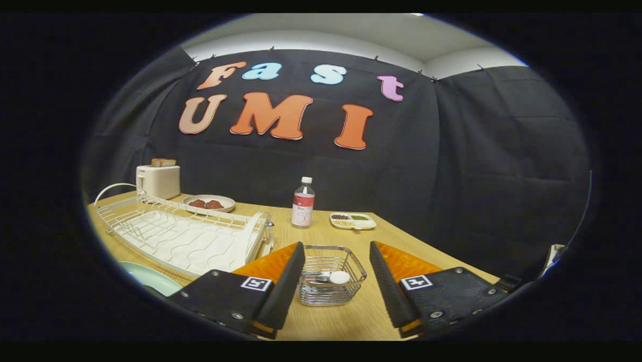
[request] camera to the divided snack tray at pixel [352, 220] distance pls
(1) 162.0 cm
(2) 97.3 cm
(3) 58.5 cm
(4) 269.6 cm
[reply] 3
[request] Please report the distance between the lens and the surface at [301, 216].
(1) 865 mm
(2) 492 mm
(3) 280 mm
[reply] 2
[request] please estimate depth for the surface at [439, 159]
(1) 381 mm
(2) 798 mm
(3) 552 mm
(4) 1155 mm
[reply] 2
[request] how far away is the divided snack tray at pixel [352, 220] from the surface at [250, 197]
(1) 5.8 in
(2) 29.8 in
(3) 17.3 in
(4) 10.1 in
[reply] 3
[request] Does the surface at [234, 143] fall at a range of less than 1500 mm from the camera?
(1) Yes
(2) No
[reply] 1
